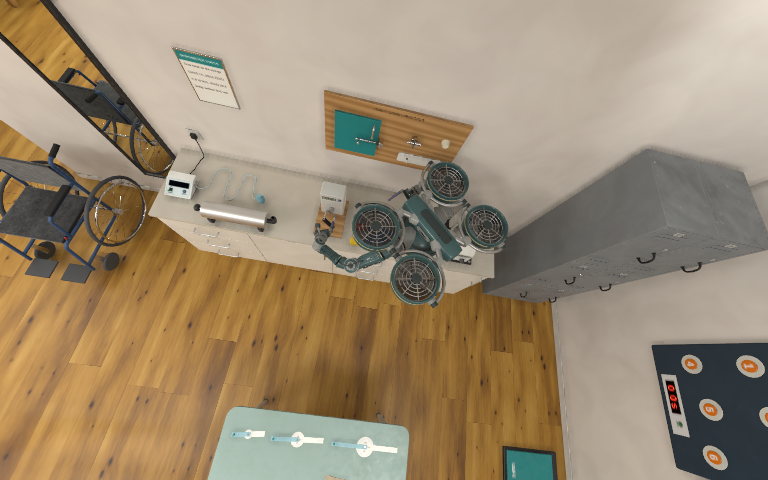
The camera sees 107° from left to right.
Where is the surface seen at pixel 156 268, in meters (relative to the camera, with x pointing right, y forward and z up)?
(-2.026, 2.568, -0.254)

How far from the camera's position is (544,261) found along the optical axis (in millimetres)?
2140

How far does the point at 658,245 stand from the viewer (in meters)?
1.532

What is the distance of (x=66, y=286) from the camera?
2404mm

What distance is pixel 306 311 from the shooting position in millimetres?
2651

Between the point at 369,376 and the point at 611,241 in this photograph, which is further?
the point at 369,376

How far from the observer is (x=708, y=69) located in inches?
44.53

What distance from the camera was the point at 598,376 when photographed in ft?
7.915

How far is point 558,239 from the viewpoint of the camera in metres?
2.038

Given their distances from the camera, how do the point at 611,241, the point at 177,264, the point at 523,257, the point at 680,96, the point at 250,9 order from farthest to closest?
the point at 177,264
the point at 523,257
the point at 611,241
the point at 680,96
the point at 250,9

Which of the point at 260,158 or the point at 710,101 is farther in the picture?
the point at 260,158

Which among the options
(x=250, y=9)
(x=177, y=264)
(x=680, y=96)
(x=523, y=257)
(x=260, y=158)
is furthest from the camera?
(x=177, y=264)

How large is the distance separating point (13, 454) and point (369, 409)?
248.6 centimetres

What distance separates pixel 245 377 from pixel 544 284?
2.604 metres

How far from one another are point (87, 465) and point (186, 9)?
2.975 meters

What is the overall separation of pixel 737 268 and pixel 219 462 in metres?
3.153

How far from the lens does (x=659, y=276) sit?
208.8 cm

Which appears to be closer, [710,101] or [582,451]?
[710,101]

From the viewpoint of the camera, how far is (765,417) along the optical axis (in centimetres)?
143.9

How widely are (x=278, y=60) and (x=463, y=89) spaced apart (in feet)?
2.869

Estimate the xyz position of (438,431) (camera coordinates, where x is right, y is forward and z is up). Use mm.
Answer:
(470, 2484, -1650)

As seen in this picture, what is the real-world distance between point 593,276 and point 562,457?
1.751m

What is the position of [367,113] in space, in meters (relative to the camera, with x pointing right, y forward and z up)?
(-0.088, 1.540, 0.676)
